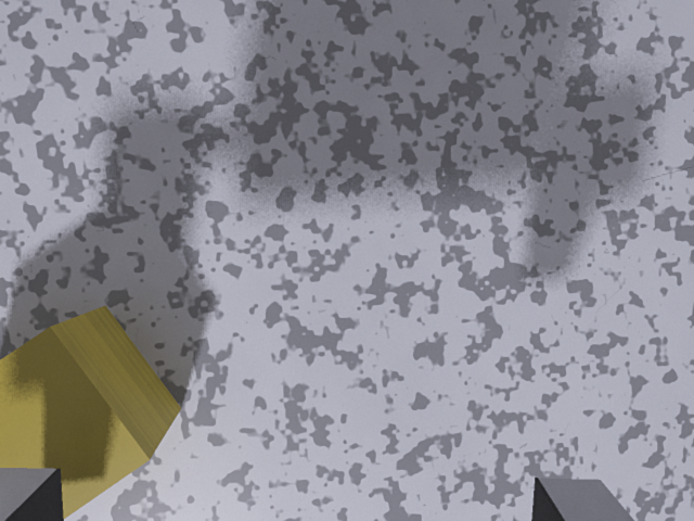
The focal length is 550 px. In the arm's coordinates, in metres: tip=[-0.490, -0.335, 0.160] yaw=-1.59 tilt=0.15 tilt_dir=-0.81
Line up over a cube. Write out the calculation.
Cube: pixel (81, 406)
Going straight down, the gripper lands at: (294, 424)
Error right in the image ≈ -0.054 m
Error up in the image ≈ 0.021 m
Image right, in the arm's axes = (cos(yaw), sin(yaw)) = (cos(-1.59), sin(-1.59)) = (-0.019, -1.000)
Image up, in the arm's axes = (-sin(yaw), cos(yaw)) = (1.000, -0.019)
Move = error right × image right + error up × image up = -0.054 × (-0.019, -1.000) + 0.021 × (1.000, -0.019) = (0.022, 0.054) m
New position = tip + move = (-0.490, -0.335) + (0.022, 0.054) = (-0.468, -0.281) m
Distance to move = √(0.022² + 0.054²) = 0.058 m
Already lined up (within 0.02 m)? 0.058 ≥ 0.02, so no
